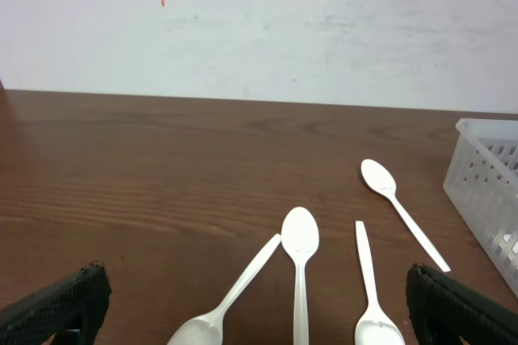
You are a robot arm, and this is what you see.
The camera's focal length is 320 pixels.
(1) What translation, sideways and vertical only, points the jaws at the white spoon seen at 205,325? Answer in meters. Digits only. Positive means right and up.
Solution: -0.036, -0.141
(2) Along the approach direction, how far must the gripper still advance to reach the white spoon seen at 205,325? Answer in meters. Digits only.
Solution: 0.093
(3) What is the remaining forward travel for the fingers to reach the grey container seen at 503,180? Answer in meters. Digits only.
Solution: 0.175
(4) Which side of the fingers is the grey container seen at 503,180 on, and how far over? Answer in meters. Digits only. Count right as positive.
Solution: +0.222
